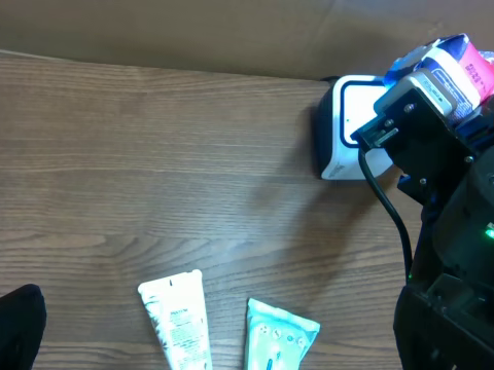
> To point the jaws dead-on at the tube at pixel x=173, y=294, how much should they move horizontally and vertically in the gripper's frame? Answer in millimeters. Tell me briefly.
You'd move 46 millimeters left and 209 millimeters down.
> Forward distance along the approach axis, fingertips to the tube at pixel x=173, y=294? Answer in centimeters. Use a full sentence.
Along the tool axis, the tube at pixel x=173, y=294 sits beyond the tool tip by 22 centimeters.
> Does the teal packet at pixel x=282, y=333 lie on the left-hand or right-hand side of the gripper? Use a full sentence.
To grasp the teal packet at pixel x=282, y=333, the jaws have to slide right.
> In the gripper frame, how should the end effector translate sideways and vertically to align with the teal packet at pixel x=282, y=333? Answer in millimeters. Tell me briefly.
The gripper should go 80 millimeters right and 253 millimeters down.
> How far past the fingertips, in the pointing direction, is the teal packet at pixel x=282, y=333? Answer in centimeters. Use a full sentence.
Ignoring sideways offset, the teal packet at pixel x=282, y=333 is ahead of the fingertips along the tool axis by 20 centimeters.
